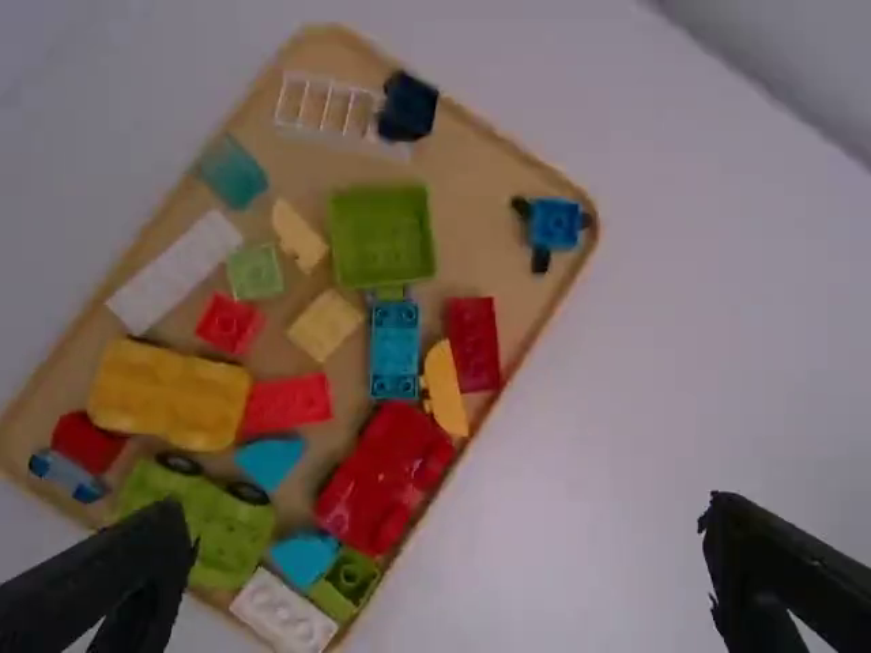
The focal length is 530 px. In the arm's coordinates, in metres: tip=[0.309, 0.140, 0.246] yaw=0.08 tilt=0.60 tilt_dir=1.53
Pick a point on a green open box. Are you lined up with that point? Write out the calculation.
Green open box: at (381, 237)
Where the gripper would land, going straight down: (416, 437)
Gap right in the picture ≈ -0.024 m
Gap up in the picture ≈ 0.129 m
Picture right, in the arm's axes = (cos(yaw), sin(yaw)) = (cos(0.08), sin(0.08)) = (0.997, 0.080)
Picture up, in the arm's axes = (-sin(yaw), cos(yaw)) = (-0.080, 0.997)
Move = gap right × picture right + gap up × picture up = -0.024 × (0.997, 0.080) + 0.129 × (-0.080, 0.997) = (-0.034, 0.127) m
Goal = tip + move = (0.309, 0.140) + (-0.034, 0.127) = (0.275, 0.267) m
Length of the move = √((-0.034)² + 0.127²) = 0.131 m
Lined up (within 0.02 m)? 0.131 ≥ 0.02, so no
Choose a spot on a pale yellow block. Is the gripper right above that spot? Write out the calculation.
Pale yellow block: at (325, 324)
Where the gripper would land, going straight down: (416, 437)
Gap right in the picture ≈ -0.061 m
Gap up in the picture ≈ 0.074 m
Picture right, in the arm's axes = (cos(yaw), sin(yaw)) = (cos(0.08), sin(0.08)) = (0.997, 0.080)
Picture up, in the arm's axes = (-sin(yaw), cos(yaw)) = (-0.080, 0.997)
Move = gap right × picture right + gap up × picture up = -0.061 × (0.997, 0.080) + 0.074 × (-0.080, 0.997) = (-0.067, 0.069) m
Goal = tip + move = (0.309, 0.140) + (-0.067, 0.069) = (0.242, 0.209) m
Length of the move = √((-0.067)² + 0.069²) = 0.096 m
Lined up (within 0.02 m)? 0.096 ≥ 0.02, so no
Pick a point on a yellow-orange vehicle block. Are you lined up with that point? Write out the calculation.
Yellow-orange vehicle block: at (166, 395)
Where the gripper would land, going straight down: (416, 437)
Gap right in the picture ≈ -0.159 m
Gap up in the picture ≈ 0.026 m
Picture right, in the arm's axes = (cos(yaw), sin(yaw)) = (cos(0.08), sin(0.08)) = (0.997, 0.080)
Picture up, in the arm's axes = (-sin(yaw), cos(yaw)) = (-0.080, 0.997)
Move = gap right × picture right + gap up × picture up = -0.159 × (0.997, 0.080) + 0.026 × (-0.080, 0.997) = (-0.161, 0.013) m
Goal = tip + move = (0.309, 0.140) + (-0.161, 0.013) = (0.148, 0.153) m
Length of the move = √((-0.161)² + 0.013²) = 0.162 m
Lined up (within 0.02 m)? 0.162 ≥ 0.02, so no
